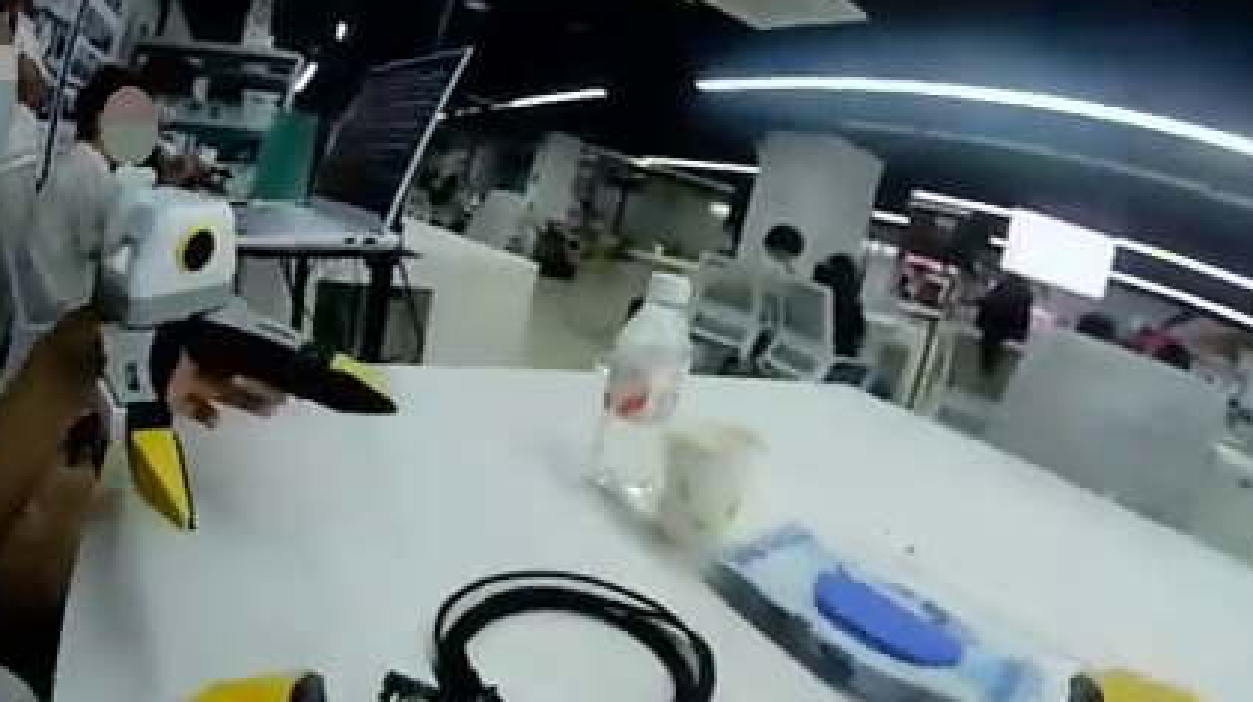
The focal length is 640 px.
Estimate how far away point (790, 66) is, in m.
4.385
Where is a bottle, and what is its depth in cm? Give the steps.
Pixel: (650, 355)
Opposite edges: (608, 378), (677, 396)
Size in the image = √((677 − 608)² + (396 − 378)²) = 71 px
True size ≈ 5.4 cm
Distance = focal length × true size / size in the image = 640 × 5.4 / 71 = 48.7 cm
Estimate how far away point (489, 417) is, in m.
0.600
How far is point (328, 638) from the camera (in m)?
0.254
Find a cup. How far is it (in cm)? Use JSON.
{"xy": [709, 453], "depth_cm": 41.2}
